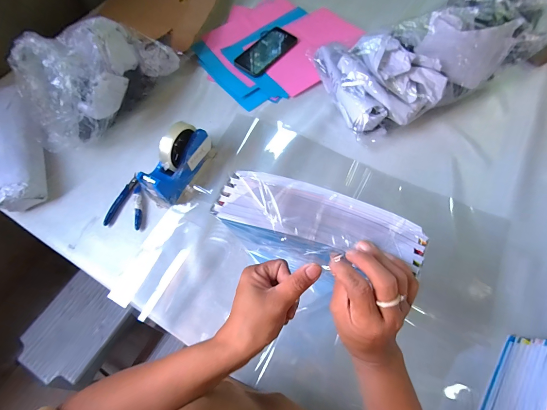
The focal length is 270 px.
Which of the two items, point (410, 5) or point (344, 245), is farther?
point (410, 5)

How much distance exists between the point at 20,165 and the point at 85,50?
0.831 ft

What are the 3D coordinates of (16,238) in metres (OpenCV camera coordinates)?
(-0.968, 0.127, 1.034)

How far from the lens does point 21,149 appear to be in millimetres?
552

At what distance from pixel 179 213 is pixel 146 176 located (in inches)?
3.60

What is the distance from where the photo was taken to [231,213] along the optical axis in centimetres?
27.8

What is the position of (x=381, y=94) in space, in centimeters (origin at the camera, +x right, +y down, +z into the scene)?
(22.0, -22.4, 55.9)

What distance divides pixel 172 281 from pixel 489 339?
0.560 meters

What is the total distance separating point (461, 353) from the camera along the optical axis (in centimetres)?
49.4

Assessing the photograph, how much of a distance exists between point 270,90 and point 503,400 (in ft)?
2.325

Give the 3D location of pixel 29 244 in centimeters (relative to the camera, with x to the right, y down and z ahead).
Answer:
(-97.0, 15.7, 109.0)

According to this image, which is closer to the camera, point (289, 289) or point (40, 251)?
point (289, 289)

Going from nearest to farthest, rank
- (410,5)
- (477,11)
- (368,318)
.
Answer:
(368,318)
(477,11)
(410,5)

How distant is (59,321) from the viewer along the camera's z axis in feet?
2.782

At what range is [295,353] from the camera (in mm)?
554

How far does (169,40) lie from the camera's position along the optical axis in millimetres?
663

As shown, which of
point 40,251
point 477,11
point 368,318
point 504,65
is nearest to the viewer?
point 368,318

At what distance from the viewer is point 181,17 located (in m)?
0.695

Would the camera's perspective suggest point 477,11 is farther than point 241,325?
Yes

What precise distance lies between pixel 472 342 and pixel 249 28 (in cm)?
86.2

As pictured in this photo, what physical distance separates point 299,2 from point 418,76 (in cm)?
47.5

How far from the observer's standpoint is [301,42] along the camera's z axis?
2.336ft

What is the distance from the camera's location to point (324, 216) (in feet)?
0.902
